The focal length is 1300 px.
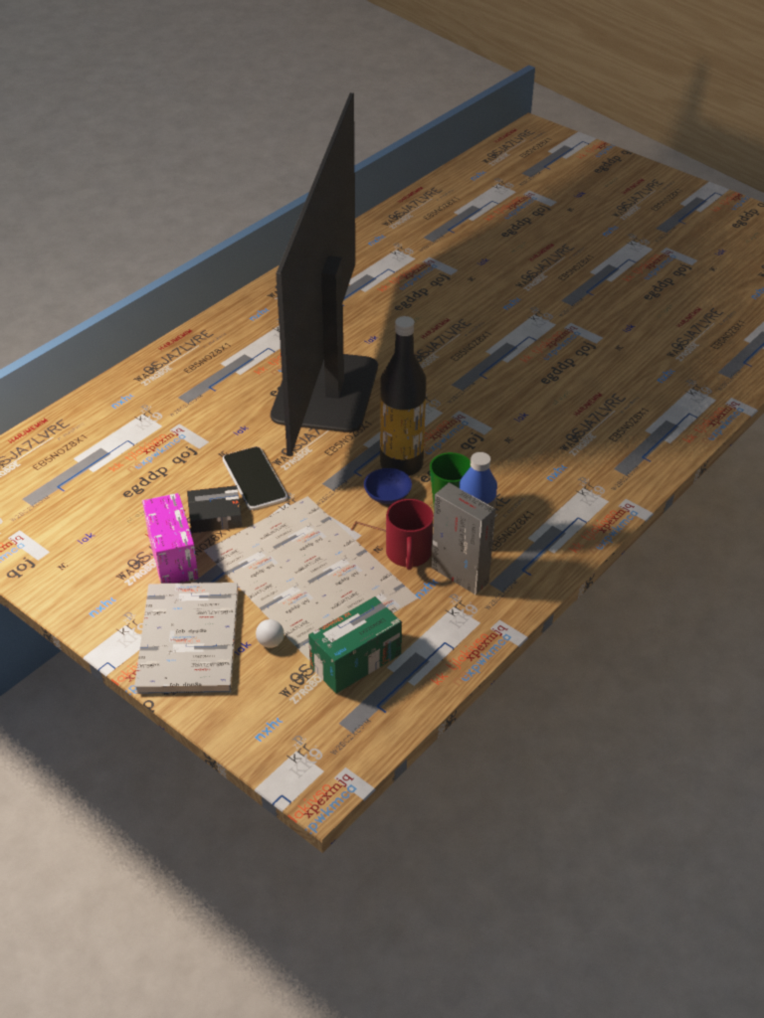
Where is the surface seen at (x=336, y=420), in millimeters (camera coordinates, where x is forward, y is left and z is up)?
(2353, 82, 161)

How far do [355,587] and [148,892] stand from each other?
29.19 inches

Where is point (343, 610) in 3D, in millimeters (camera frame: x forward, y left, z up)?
(2035, 60, -159)

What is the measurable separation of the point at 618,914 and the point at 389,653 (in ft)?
2.486

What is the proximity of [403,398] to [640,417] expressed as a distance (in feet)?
1.639

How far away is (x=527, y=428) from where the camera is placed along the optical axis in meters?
2.354

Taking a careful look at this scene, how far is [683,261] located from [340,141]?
0.874 m

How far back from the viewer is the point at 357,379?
243.9cm

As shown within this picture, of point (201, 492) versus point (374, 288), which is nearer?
point (201, 492)

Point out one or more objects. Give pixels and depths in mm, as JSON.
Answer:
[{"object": "box", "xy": [170, 539], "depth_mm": 2033}]

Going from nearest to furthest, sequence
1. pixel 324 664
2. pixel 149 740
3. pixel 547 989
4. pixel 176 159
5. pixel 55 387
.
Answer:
pixel 324 664 → pixel 547 989 → pixel 55 387 → pixel 149 740 → pixel 176 159

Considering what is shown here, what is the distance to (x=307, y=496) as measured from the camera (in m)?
2.222

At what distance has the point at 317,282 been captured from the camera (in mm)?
2199

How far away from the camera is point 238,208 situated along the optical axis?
4.046 meters

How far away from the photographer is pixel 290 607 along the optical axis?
203.9 cm

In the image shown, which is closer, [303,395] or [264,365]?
[303,395]

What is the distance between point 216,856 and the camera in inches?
94.83

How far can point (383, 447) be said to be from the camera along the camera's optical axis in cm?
223.7
